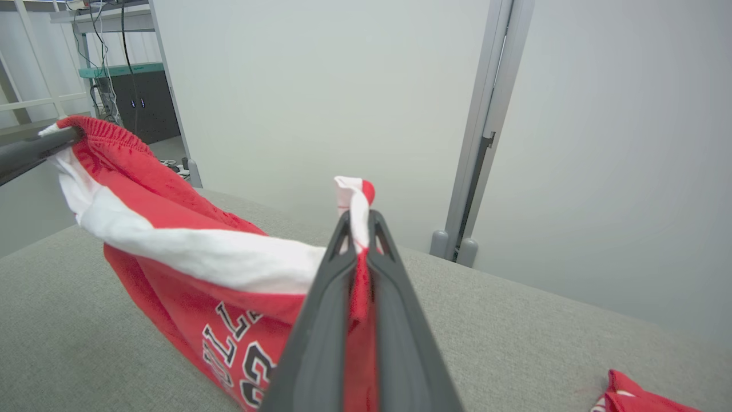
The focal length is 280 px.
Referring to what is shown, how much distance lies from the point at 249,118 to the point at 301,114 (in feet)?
0.680

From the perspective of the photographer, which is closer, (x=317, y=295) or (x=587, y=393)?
(x=317, y=295)

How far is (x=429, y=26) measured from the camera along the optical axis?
540 millimetres

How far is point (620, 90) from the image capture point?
0.443m

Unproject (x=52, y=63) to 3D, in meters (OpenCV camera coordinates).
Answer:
(-2.151, -0.954, 1.817)

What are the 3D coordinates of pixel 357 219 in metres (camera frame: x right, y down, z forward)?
(-0.002, 0.006, 0.094)

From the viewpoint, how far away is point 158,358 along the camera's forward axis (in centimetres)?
26.2

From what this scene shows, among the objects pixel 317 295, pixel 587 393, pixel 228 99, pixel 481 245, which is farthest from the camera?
pixel 228 99

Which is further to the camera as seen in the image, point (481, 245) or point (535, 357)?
point (481, 245)

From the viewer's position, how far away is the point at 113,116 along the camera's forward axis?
156.4 cm

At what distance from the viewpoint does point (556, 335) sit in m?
0.309

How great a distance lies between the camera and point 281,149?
847mm

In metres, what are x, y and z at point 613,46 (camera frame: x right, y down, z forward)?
(0.401, -0.247, 0.426)

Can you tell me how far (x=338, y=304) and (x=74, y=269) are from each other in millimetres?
495

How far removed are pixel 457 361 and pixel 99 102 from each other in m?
2.229

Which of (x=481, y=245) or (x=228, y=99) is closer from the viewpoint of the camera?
(x=481, y=245)

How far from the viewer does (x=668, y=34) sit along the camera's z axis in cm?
38.8

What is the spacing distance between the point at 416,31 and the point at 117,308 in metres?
0.652

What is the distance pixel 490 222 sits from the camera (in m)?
0.641

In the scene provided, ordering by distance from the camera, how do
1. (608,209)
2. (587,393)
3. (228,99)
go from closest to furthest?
(587,393) < (608,209) < (228,99)

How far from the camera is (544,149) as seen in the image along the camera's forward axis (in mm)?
532

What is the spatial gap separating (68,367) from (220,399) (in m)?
0.162

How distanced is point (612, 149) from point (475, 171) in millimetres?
242
